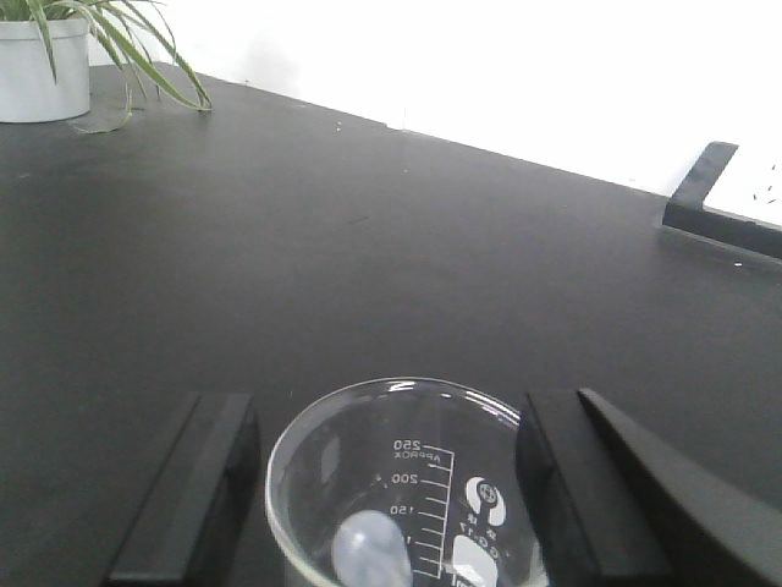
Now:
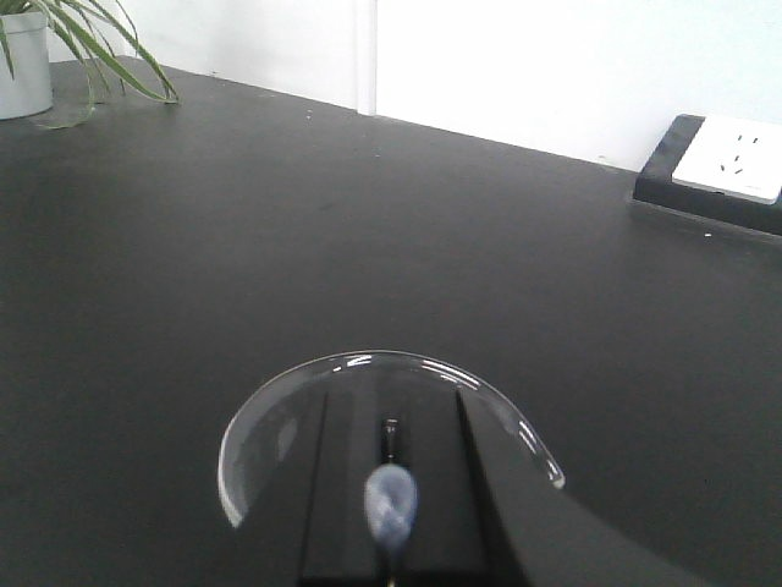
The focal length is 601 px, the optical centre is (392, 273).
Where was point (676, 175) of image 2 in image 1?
[707, 202]
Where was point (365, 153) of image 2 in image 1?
[394, 168]
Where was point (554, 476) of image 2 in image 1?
hidden
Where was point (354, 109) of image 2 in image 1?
[384, 123]
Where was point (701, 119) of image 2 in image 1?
[735, 147]
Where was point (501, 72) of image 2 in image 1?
[532, 92]
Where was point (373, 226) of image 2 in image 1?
[400, 242]
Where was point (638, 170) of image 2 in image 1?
[668, 195]
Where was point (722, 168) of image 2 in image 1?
[755, 197]
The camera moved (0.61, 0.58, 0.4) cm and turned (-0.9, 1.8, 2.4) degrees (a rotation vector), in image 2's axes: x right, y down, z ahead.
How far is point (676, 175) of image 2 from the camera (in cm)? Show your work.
Match in image 1: (707, 202)
Lens distortion: small
With the camera's turn undone = (707, 202) rotated by (0.9, -1.8, -2.4) degrees = (681, 181)
Parallax in y = 181 - 175 = 6 px, too small to triangulate
Depth ~ 55.5 cm
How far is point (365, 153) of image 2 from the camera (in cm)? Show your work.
Match in image 1: (394, 168)
Lens distortion: small
With the camera's turn undone = (394, 168) rotated by (0.9, -1.8, -2.4) degrees = (370, 159)
Parallax in y = 159 - 153 = 6 px, too small to triangulate
Depth ~ 70.6 cm
